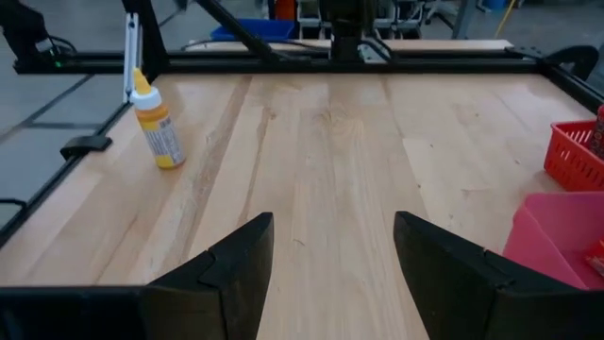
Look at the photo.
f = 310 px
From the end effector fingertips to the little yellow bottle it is twenty-nine centimetres.
